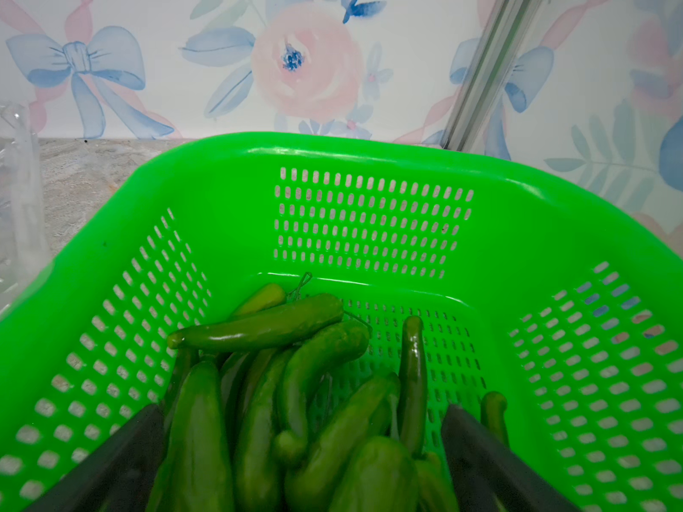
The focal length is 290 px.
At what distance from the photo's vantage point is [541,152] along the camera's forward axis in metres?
0.347

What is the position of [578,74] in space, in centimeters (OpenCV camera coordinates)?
(22.8, -16.5, 30.8)

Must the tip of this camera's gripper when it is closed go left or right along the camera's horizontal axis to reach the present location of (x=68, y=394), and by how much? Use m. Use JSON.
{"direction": "left", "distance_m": 0.086}

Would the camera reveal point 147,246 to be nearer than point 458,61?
Yes

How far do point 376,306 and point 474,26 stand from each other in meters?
0.370

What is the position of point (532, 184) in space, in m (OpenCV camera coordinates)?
(0.109, -0.038, 0.179)

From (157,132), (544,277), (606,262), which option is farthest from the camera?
(157,132)

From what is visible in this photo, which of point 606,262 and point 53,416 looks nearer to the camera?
point 53,416

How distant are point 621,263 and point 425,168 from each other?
10.3 cm

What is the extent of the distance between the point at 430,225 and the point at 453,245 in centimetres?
2.4

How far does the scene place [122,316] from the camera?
0.115 meters

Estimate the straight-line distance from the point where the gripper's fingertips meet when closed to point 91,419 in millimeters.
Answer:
84

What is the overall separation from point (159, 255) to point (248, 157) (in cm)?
7.1

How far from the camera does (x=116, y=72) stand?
1.059 feet

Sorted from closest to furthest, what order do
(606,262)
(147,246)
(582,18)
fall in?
(147,246) → (606,262) → (582,18)

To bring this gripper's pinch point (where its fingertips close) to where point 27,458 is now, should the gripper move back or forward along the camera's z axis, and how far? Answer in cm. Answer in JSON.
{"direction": "back", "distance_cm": 1.8}

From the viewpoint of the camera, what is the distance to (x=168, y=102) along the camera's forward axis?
357 mm

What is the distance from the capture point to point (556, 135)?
0.331 meters

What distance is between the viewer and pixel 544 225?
181mm

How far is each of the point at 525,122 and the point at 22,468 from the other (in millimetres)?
470

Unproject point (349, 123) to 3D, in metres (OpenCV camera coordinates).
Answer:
(0.009, -0.182, 0.428)

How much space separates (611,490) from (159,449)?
19.1cm

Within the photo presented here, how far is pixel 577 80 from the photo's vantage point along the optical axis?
0.309 metres

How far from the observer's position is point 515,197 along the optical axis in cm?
18.3

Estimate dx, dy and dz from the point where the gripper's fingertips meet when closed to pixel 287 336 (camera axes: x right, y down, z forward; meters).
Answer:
(-0.016, -0.015, 0.040)

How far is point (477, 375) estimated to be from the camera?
200 mm

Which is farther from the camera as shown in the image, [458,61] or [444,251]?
[458,61]
